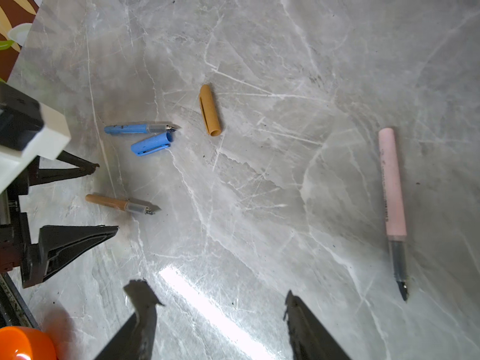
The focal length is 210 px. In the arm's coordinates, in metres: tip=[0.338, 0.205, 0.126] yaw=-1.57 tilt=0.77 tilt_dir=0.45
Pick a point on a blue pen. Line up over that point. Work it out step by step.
Blue pen: pixel (143, 128)
Going straight down, the gripper lands at: (265, 270)
Offset right in the picture ≈ -0.145 m
Offset up in the picture ≈ 0.158 m
Picture right, in the arm's axes = (cos(yaw), sin(yaw)) = (cos(-1.57), sin(-1.57)) = (0.001, -1.000)
Picture up, in the arm's axes = (-sin(yaw), cos(yaw)) = (1.000, 0.001)
Move = offset right × picture right + offset up × picture up = -0.145 × (0.001, -1.000) + 0.158 × (1.000, 0.001) = (0.158, 0.145) m
Target = tip + move = (0.338, 0.205) + (0.158, 0.145) = (0.496, 0.350) m
Length of the move = √(0.158² + 0.145²) = 0.214 m
Lined up to begin with (within 0.02 m)? 0.214 ≥ 0.02, so no
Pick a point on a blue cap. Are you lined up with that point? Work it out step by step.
Blue cap: pixel (158, 142)
Going straight down, the gripper lands at: (265, 270)
Offset right in the picture ≈ -0.121 m
Offset up in the picture ≈ 0.135 m
Picture right, in the arm's axes = (cos(yaw), sin(yaw)) = (cos(-1.57), sin(-1.57)) = (0.001, -1.000)
Picture up, in the arm's axes = (-sin(yaw), cos(yaw)) = (1.000, 0.001)
Move = offset right × picture right + offset up × picture up = -0.121 × (0.001, -1.000) + 0.135 × (1.000, 0.001) = (0.135, 0.121) m
Target = tip + move = (0.338, 0.205) + (0.135, 0.121) = (0.473, 0.326) m
Length of the move = √(0.135² + 0.121²) = 0.181 m
Lined up (within 0.02 m)? 0.181 ≥ 0.02, so no
